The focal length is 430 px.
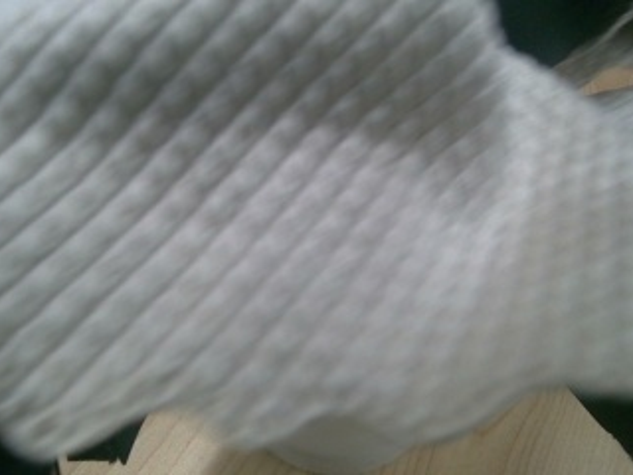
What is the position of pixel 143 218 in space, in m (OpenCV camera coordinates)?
(-0.021, -0.002, 0.052)

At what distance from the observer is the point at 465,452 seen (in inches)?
6.23

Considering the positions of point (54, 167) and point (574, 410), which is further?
point (574, 410)

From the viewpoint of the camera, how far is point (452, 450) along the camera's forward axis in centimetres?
15.8

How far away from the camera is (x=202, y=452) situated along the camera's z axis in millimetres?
156

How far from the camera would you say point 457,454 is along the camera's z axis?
0.517 feet

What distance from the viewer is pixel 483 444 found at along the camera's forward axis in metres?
0.160

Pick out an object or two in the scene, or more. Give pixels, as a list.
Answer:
- cloth (303, 228)

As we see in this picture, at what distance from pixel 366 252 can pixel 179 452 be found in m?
0.137

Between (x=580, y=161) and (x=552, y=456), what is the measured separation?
0.145 m

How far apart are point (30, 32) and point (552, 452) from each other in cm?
19.4

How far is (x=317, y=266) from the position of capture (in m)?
0.057

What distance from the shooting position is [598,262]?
55mm

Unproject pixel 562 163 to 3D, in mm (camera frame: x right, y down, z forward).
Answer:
(33, -10, 58)

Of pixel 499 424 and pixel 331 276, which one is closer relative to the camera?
pixel 331 276

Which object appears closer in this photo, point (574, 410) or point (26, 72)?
point (26, 72)

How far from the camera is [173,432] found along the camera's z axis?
6.30 inches
